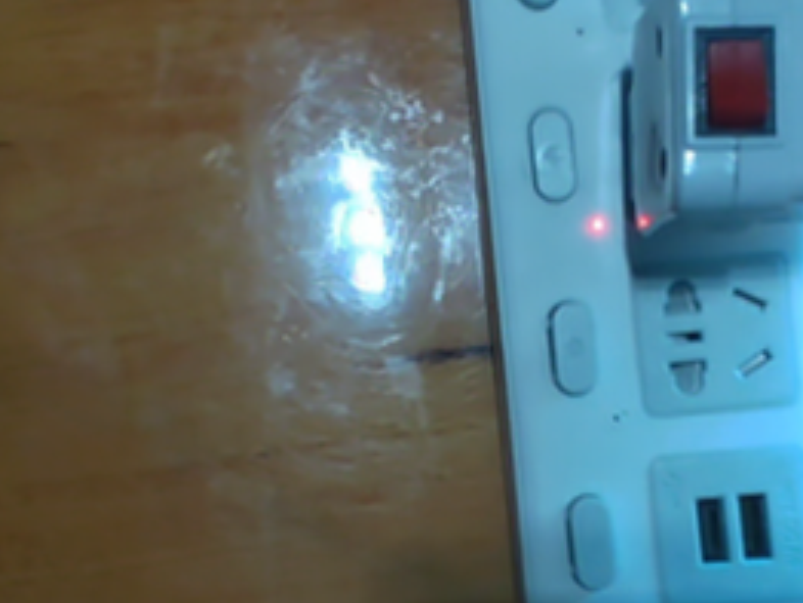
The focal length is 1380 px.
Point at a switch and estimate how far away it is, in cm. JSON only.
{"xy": [571, 325], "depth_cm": 29.8}
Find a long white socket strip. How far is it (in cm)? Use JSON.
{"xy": [678, 494], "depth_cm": 29.7}
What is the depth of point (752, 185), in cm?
23.8
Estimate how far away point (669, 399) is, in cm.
29.8
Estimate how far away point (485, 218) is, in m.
0.312
